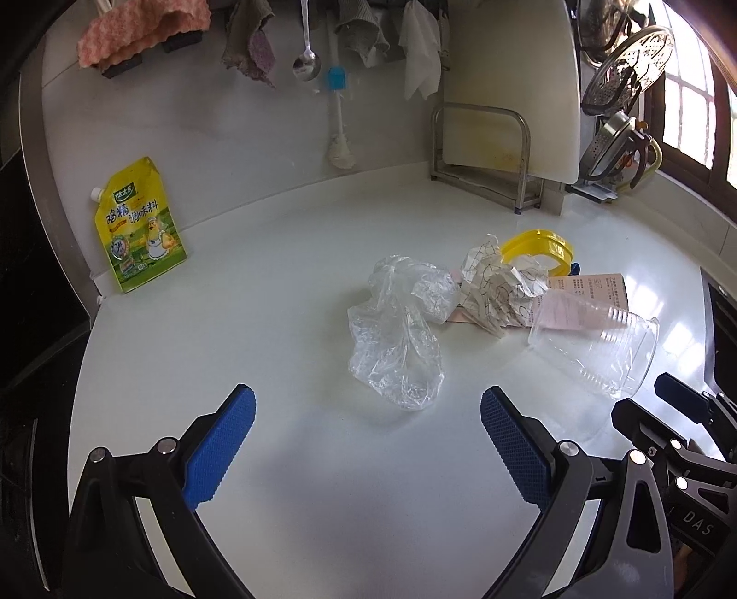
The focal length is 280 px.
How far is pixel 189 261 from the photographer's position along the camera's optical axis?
0.35m

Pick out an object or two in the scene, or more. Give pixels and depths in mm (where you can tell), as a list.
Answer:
- cutting board [507, 92]: 307 mm
- yellow seasoning pouch [138, 231]: 295 mm
- pink printed leaflet [590, 288]: 202 mm
- white counter [277, 277]: 298 mm
- yellow plastic lid ring [537, 249]
- clear plastic cup [594, 350]

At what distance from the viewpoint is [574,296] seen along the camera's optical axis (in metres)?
0.21

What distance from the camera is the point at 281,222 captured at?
0.42 metres

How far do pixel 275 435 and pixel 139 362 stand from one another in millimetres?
179

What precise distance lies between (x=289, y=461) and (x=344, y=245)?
10.00 inches

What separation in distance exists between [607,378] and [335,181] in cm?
46.4

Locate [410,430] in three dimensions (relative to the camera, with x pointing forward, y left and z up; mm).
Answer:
(160, -26, -74)

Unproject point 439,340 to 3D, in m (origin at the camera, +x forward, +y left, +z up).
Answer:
(0.213, -0.055, -0.025)

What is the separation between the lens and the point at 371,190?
48.6cm

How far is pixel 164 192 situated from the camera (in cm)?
30.1

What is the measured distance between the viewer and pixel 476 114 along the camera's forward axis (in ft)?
1.21

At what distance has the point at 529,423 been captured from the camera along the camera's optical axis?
0.08 meters

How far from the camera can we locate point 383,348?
0.18 metres

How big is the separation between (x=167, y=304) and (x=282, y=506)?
0.27 metres

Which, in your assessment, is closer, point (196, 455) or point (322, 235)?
point (196, 455)

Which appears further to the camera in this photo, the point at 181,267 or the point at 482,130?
the point at 482,130
